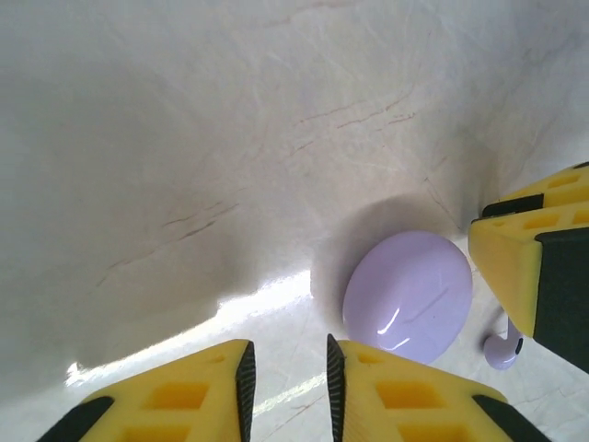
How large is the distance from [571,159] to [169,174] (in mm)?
180

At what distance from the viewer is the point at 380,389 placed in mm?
67

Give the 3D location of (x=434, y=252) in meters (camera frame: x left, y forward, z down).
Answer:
(-0.047, 0.116, 0.010)

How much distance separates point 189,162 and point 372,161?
0.06 meters

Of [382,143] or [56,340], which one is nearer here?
[56,340]

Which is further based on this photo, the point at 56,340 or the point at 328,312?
the point at 328,312

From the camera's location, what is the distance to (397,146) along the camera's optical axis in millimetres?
118

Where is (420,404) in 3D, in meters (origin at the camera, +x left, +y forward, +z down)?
(-0.024, 0.066, 0.034)

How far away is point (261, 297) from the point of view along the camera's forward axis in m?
0.11

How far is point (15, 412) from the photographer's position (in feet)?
0.28

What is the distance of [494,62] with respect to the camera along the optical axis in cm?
12.8

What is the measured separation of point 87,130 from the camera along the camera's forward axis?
0.257ft

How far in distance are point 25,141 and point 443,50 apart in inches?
4.68

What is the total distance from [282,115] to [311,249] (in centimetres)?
4.1

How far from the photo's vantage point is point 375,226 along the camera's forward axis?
12.3cm

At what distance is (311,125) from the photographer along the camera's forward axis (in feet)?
0.33

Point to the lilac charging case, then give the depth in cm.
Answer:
(408, 295), 11.2 cm

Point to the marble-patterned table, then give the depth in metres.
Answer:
(184, 138), 0.088 metres

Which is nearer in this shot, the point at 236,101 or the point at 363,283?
the point at 236,101
